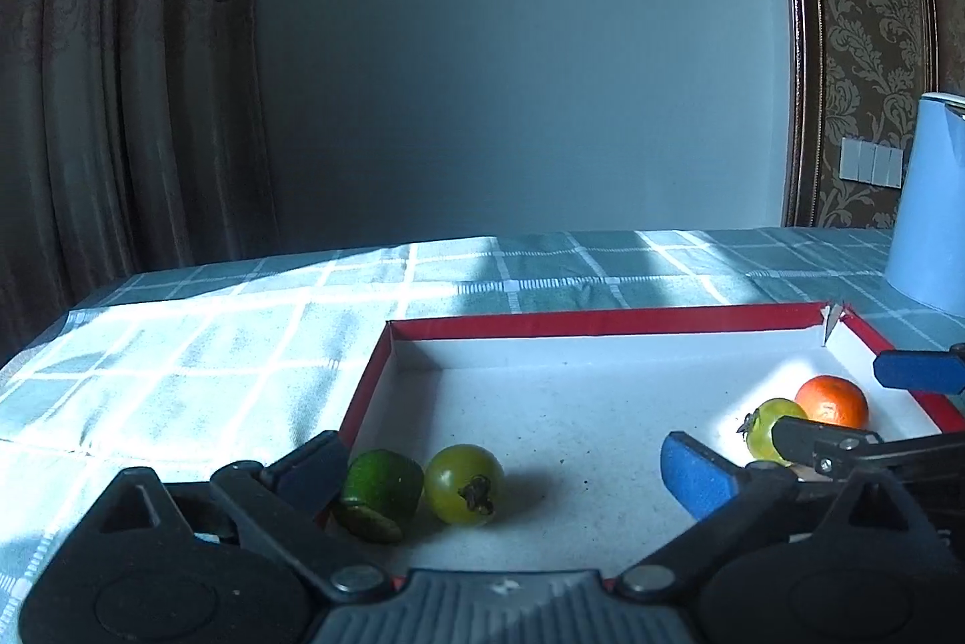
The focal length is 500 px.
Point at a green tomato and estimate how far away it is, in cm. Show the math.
Position in the image: (464, 477)
Edge pixels: (425, 483), (501, 486)
Apparent size = sqrt((501 - 425)**2 + (486 - 483)**2) = 76 px
Actual size ~ 3.0 cm
Distance = focal length * actual size / apparent size = 500 * 3.0 / 76 = 19.7 cm
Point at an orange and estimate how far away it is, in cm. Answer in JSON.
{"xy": [827, 399], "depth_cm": 21.4}
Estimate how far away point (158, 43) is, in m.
0.65
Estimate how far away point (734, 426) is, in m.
0.25
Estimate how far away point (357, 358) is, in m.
0.33
